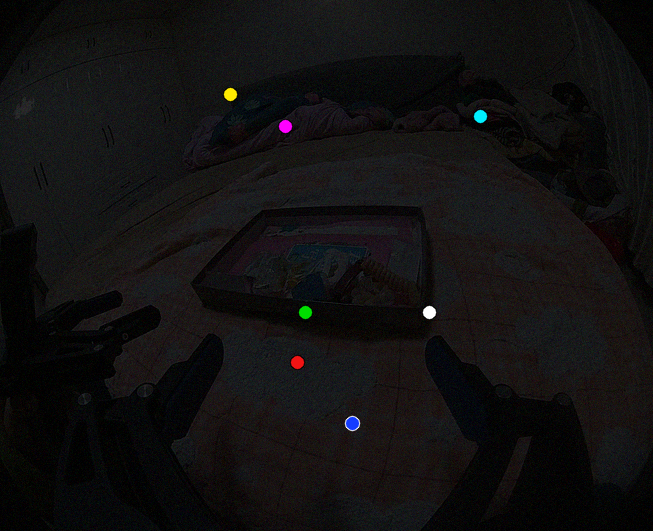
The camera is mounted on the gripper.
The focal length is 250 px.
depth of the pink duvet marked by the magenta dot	141.0 cm.
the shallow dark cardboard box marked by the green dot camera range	27.1 cm.
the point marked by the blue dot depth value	18.8 cm.
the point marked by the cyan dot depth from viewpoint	116.0 cm.
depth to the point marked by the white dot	25.8 cm.
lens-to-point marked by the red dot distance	25.0 cm.
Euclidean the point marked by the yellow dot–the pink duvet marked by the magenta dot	122.6 cm.
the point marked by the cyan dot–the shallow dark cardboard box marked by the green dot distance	170.1 cm.
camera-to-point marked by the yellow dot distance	194.8 cm.
